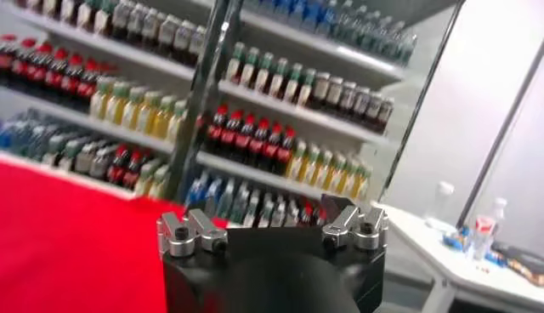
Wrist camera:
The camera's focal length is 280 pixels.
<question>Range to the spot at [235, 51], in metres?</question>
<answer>1.25</answer>
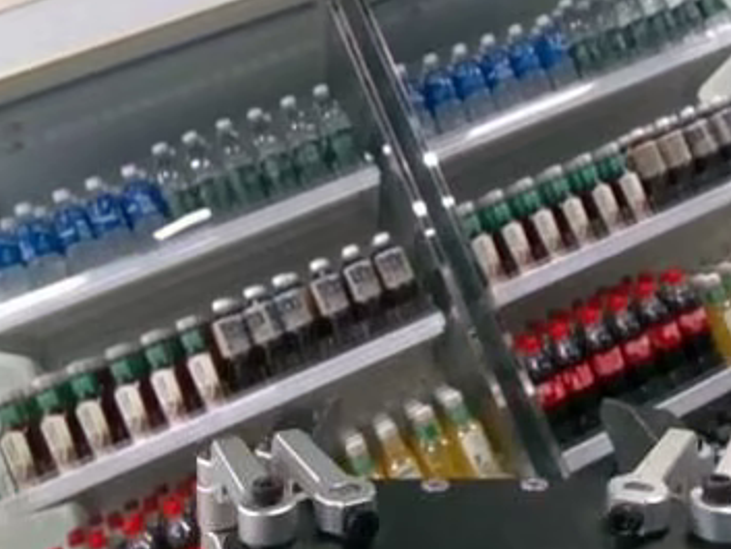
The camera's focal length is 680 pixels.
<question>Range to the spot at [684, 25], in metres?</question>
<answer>1.49</answer>
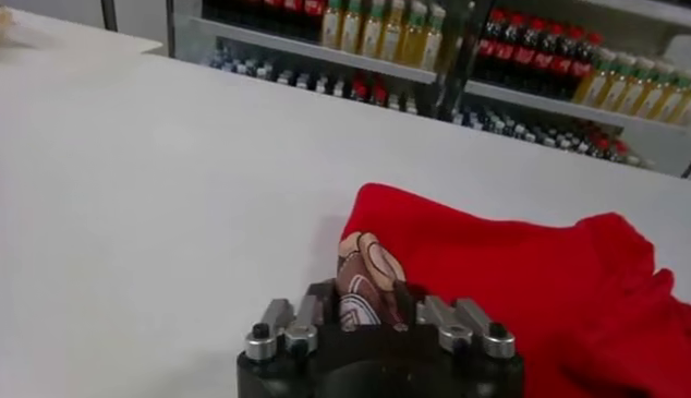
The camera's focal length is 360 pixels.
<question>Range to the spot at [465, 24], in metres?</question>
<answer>1.10</answer>
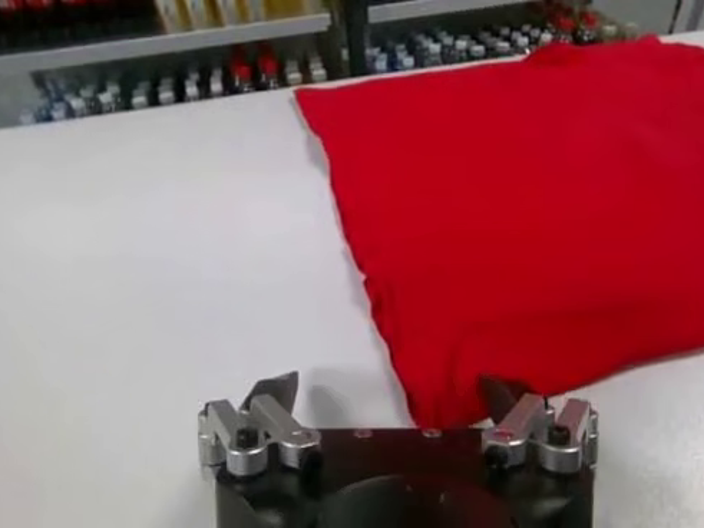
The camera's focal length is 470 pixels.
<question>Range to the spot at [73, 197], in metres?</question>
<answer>0.43</answer>
